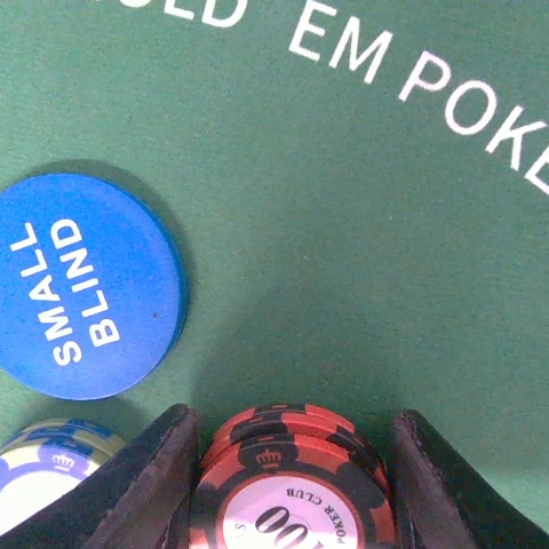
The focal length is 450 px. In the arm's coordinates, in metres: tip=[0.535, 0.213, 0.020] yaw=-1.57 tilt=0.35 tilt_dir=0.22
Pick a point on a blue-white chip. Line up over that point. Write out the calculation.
Blue-white chip: at (74, 285)
Spot straight below the gripper: (297, 432)
Offset right in the picture ≈ -0.046 m
Offset up in the picture ≈ 0.032 m
Picture right, in the arm's axes = (cos(yaw), sin(yaw)) = (cos(-1.57), sin(-1.57)) = (0.001, -1.000)
Picture up, in the arm's axes = (-sin(yaw), cos(yaw)) = (1.000, 0.001)
Move = offset right × picture right + offset up × picture up = -0.046 × (0.001, -1.000) + 0.032 × (1.000, 0.001) = (0.032, 0.046) m
Goal = tip + move = (0.535, 0.213) + (0.032, 0.046) = (0.567, 0.259) m
Length of the move = √(0.032² + 0.046²) = 0.056 m
Lined up already (within 0.02 m)? 0.056 ≥ 0.02, so no
